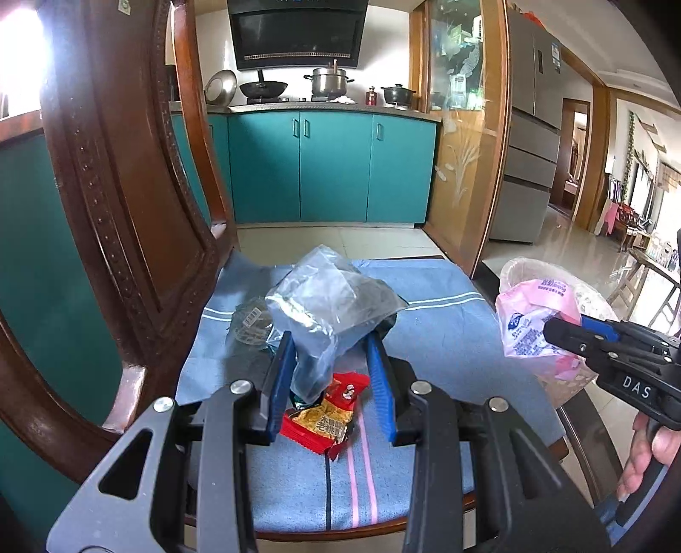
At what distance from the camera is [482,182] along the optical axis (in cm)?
102.8

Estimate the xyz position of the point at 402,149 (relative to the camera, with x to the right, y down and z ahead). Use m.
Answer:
(0.434, -0.747, 1.400)

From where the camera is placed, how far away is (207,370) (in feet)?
0.846

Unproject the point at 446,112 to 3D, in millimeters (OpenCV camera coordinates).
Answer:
(699, -969, 1233)

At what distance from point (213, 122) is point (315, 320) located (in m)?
1.286

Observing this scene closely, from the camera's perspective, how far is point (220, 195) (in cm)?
35.5

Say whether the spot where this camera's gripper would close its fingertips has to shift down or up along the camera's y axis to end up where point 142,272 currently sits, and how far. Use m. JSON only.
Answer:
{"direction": "up", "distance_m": 0.036}

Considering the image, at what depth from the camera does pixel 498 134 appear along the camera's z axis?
0.827m

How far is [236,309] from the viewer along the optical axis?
1.145 ft

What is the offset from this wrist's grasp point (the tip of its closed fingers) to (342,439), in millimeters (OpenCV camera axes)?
(11, 108, 63)

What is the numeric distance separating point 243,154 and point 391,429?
61.06 inches

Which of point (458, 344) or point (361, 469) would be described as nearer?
point (361, 469)

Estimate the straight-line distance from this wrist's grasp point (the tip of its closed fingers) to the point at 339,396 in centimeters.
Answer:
11.7

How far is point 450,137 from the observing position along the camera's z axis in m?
1.247

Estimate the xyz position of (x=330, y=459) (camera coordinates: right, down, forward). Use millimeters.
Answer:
(0, 157, 182)

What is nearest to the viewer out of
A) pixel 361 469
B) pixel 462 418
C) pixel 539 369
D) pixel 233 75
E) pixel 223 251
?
pixel 462 418

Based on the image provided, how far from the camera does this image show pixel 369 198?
1.558 meters

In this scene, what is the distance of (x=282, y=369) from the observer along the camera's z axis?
0.088m

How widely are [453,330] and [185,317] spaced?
317 mm

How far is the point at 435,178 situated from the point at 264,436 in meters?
1.718

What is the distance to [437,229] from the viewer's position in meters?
1.541

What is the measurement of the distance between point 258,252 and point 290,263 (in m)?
0.208

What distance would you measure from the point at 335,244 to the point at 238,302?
1124 mm

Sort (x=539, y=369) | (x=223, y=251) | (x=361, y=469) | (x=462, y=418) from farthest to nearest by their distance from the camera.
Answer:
(x=223, y=251) → (x=539, y=369) → (x=361, y=469) → (x=462, y=418)

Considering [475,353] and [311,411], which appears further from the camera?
[475,353]

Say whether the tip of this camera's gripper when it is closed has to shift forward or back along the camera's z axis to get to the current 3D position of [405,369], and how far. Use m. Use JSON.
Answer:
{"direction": "back", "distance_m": 0.046}

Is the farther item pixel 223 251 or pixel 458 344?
pixel 223 251
